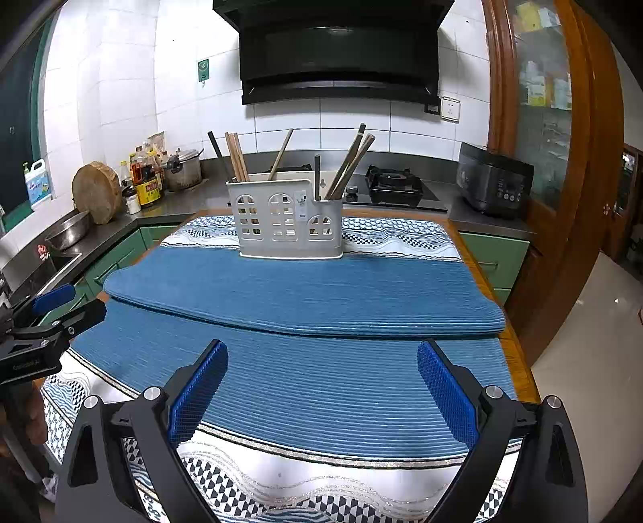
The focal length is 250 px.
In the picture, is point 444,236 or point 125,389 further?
point 444,236

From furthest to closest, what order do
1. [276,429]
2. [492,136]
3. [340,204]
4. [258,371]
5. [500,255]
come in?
[492,136], [500,255], [340,204], [258,371], [276,429]

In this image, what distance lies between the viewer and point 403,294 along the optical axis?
345 mm

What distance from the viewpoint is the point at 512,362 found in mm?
235

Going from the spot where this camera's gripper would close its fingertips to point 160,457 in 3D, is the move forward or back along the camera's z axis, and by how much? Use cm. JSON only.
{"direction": "back", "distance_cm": 8.8}

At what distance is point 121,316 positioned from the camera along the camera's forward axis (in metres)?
0.320

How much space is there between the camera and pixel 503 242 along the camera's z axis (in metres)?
0.663

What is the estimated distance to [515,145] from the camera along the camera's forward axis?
737 mm

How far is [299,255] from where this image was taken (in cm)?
43.2

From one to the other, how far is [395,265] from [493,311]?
18.4cm

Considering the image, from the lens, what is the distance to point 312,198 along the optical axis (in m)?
0.371

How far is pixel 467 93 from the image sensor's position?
78.5 cm

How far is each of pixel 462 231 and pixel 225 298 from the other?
0.691m

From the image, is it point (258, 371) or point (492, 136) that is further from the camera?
point (492, 136)

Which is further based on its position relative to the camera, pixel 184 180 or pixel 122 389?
pixel 184 180

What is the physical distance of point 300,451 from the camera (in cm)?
18.2

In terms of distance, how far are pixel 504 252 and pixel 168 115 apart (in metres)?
1.757

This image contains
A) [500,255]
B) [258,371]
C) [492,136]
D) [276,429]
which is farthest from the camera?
[492,136]

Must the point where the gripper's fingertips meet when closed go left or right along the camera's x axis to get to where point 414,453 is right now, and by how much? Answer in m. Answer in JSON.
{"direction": "right", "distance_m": 0.085}

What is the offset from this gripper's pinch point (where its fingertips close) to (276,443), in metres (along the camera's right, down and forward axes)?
(-0.042, 0.121, 0.059)

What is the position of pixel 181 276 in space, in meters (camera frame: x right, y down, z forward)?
(-0.253, 0.004, 0.402)

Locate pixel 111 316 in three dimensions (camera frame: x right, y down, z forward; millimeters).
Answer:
(-371, 76, 318)

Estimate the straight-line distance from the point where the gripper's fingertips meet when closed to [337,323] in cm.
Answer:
17.6

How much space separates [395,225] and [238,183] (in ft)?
1.138

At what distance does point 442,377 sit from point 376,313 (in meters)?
0.230

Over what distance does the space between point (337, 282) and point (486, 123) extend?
119.3 centimetres

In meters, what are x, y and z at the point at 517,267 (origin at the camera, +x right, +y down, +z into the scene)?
(0.731, -0.023, 0.703)
